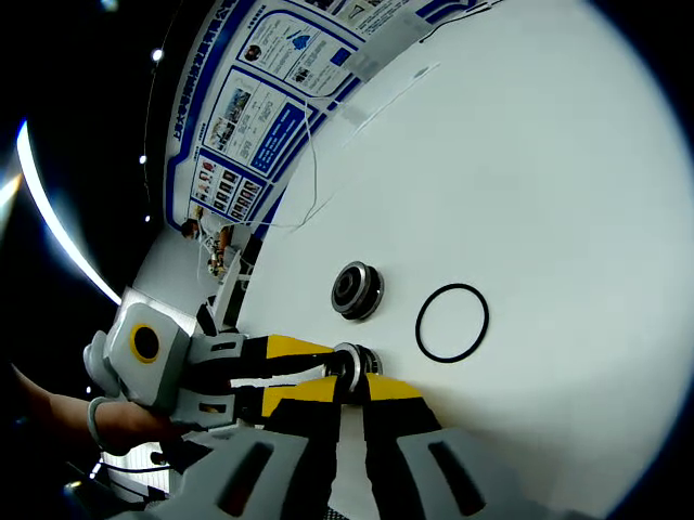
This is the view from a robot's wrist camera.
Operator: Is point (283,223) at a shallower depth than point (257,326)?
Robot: Nope.
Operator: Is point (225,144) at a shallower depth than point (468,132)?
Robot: Nope.
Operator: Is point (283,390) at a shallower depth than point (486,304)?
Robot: Nope.
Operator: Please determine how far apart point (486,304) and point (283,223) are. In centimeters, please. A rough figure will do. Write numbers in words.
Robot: Fifty-seven centimetres.
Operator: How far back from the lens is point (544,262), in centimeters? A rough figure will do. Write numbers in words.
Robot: Eight centimetres.
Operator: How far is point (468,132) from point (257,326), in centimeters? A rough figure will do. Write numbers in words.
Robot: Forty-four centimetres.
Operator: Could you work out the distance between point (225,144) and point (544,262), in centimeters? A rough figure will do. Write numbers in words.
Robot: Three hundred one centimetres.
